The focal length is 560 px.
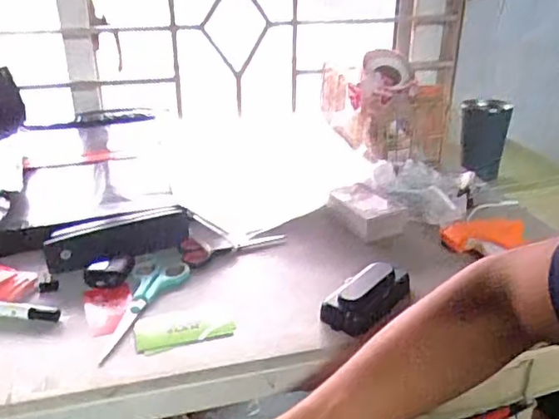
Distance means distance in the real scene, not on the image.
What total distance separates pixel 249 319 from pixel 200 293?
7.6 centimetres

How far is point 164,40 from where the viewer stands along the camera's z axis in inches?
40.45

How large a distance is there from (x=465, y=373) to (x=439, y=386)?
0.023m

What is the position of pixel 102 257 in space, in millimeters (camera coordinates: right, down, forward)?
(-199, 54, 635)

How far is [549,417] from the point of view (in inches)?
48.92

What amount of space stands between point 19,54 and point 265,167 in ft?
1.798

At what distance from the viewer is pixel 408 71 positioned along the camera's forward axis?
35.90 inches

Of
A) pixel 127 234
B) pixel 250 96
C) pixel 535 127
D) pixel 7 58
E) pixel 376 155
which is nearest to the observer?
pixel 127 234

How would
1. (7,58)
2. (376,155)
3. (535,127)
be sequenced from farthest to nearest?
(535,127) > (7,58) > (376,155)

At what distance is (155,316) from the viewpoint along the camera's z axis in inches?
22.06

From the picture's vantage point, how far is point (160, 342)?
0.529m

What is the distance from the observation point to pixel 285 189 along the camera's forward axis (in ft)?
4.483

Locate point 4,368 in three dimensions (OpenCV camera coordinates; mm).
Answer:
(-240, 139, 493)

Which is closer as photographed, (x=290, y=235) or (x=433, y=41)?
(x=290, y=235)

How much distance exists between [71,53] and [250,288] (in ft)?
2.260

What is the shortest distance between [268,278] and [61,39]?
0.684 metres

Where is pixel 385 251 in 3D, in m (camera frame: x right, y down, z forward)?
(0.123, 0.049, 0.655)

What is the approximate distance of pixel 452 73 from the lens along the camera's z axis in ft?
3.998

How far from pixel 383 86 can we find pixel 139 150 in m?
0.508

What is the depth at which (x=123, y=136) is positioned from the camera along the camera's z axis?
1083 millimetres

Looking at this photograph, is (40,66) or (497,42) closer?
(40,66)

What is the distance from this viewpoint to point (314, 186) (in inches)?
55.33

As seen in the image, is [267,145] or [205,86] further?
[267,145]
